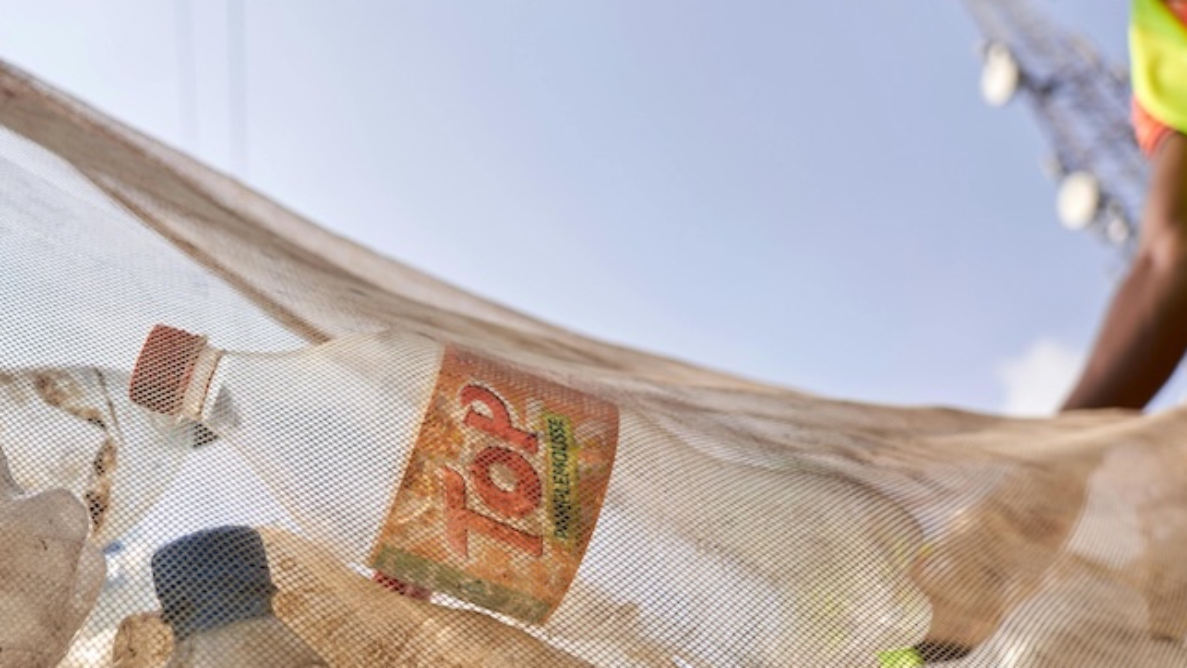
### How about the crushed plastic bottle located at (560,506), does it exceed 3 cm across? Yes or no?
yes

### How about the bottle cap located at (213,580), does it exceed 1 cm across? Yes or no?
yes

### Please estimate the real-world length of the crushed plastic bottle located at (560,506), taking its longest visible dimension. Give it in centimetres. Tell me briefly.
Around 25.2 cm, longest side.

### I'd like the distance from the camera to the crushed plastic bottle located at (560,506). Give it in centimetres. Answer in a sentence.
I'd estimate 51.8 cm.

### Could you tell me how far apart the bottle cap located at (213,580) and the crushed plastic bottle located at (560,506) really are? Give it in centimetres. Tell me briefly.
Best guess: 10.9 cm.

